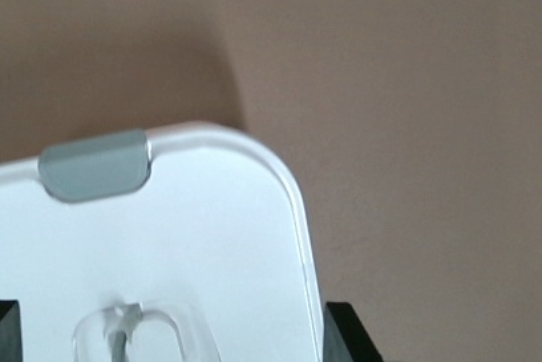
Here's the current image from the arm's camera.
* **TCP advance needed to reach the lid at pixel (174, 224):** 15.1 cm
